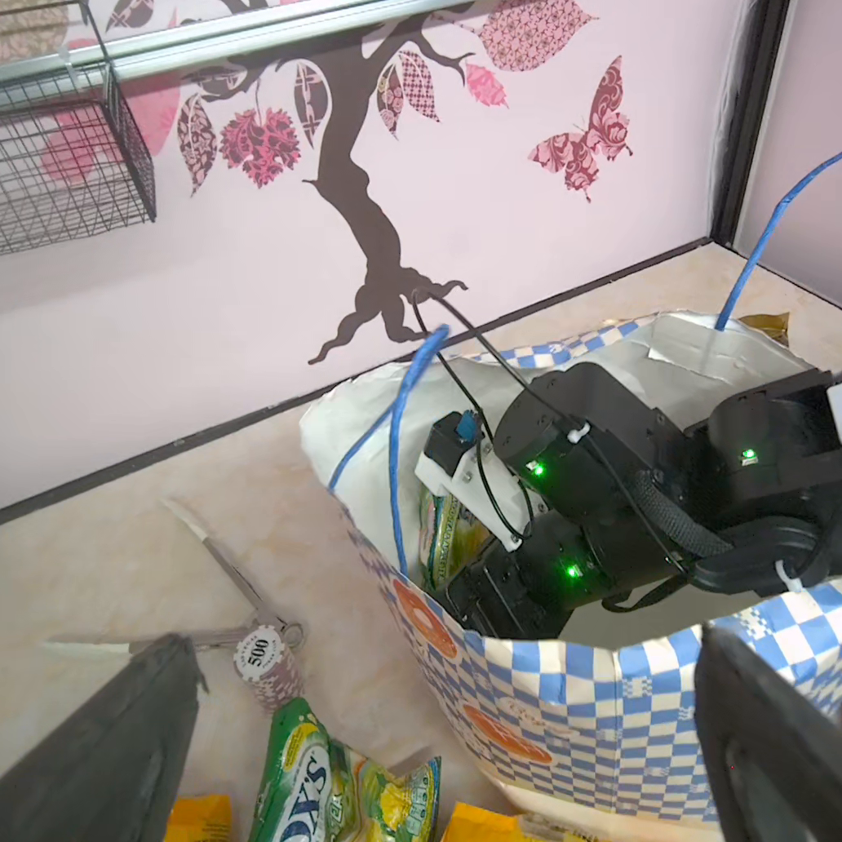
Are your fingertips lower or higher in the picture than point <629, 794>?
Higher
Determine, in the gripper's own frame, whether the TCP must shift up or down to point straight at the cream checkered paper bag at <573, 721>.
Down
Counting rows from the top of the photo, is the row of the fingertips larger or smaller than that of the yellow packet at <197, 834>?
Smaller
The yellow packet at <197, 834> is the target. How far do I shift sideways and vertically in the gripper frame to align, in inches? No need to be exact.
6 in left, 13 in down
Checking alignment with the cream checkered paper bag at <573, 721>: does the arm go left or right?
Right
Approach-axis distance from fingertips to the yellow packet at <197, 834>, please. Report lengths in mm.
126 mm
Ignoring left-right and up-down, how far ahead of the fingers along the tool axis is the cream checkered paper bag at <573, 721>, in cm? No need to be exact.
8 cm
